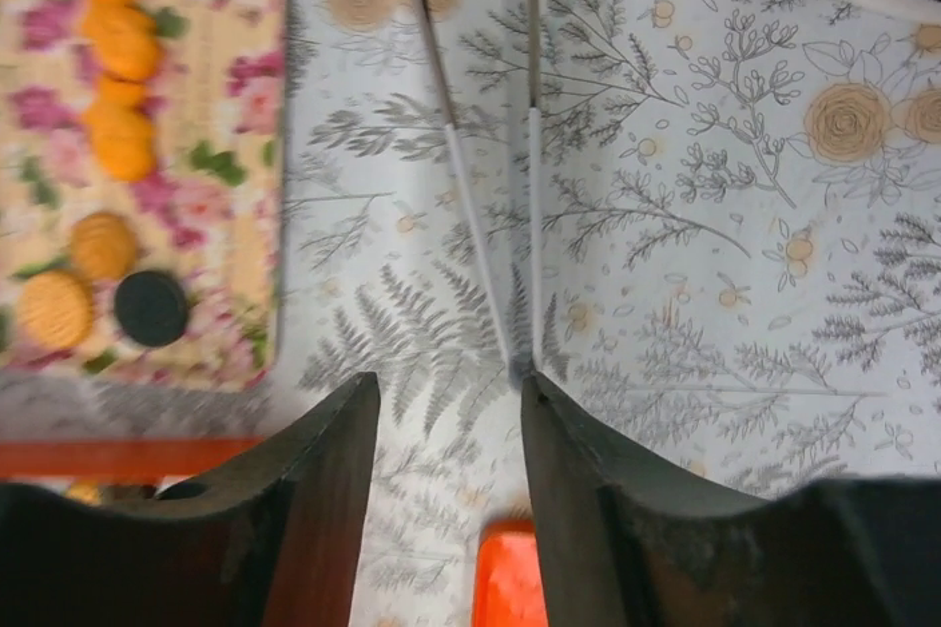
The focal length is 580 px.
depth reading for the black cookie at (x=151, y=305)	335 mm
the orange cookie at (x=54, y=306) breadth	49 mm
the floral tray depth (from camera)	351 mm
